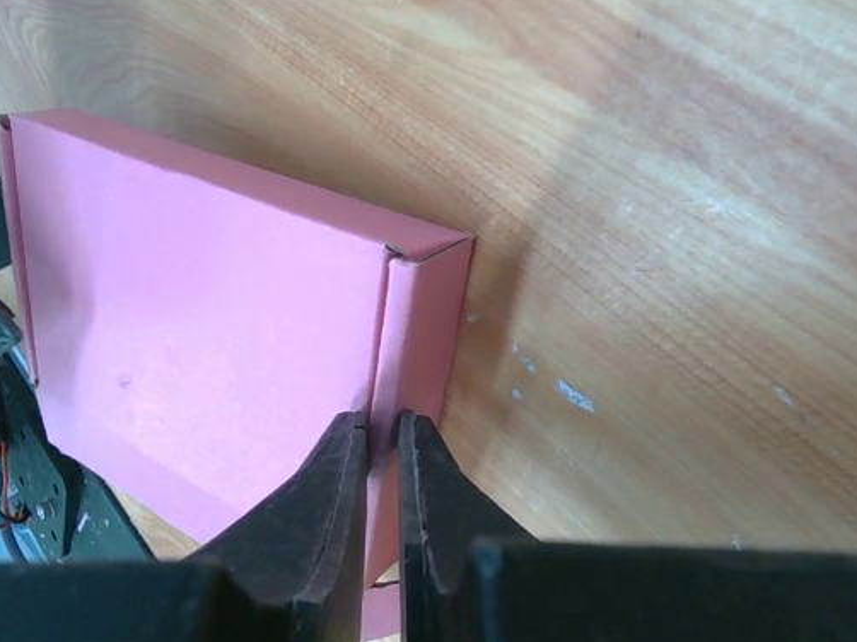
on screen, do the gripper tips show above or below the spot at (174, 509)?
The gripper tips appear above the spot at (174, 509) in the picture.

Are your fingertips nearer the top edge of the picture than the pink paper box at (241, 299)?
No.

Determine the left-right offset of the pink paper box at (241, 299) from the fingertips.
It's 0.024m left.

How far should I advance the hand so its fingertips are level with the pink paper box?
0.025m or so.

